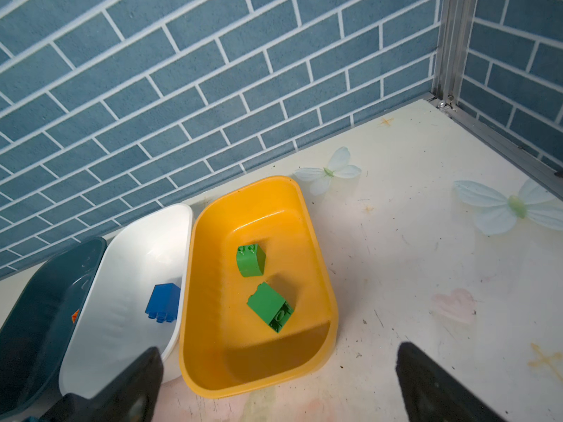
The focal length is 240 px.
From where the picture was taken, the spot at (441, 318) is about 23.8 cm away.
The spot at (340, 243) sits 32.7 cm from the camera.
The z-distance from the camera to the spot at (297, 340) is 26.4 cm.
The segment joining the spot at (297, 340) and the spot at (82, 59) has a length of 48.3 cm.
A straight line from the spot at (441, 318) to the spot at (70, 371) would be 41.8 cm long.
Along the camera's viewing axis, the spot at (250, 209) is 38.5 cm out.
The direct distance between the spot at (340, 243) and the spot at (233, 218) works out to 17.2 cm.
